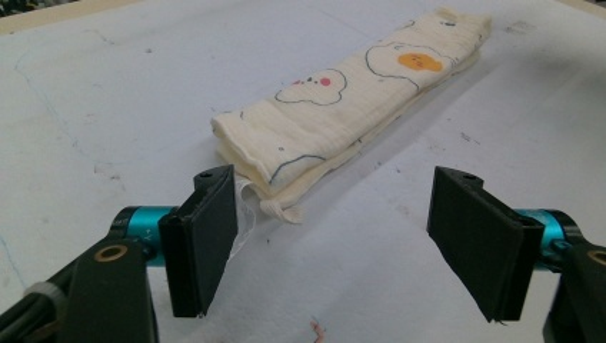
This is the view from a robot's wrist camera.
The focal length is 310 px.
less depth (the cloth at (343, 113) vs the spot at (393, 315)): The spot at (393, 315).
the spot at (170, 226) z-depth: 7.0 cm.
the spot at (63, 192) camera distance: 18.5 cm.
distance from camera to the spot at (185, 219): 7.2 cm.
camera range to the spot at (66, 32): 28.8 cm.
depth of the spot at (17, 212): 17.4 cm.
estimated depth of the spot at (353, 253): 17.8 cm.
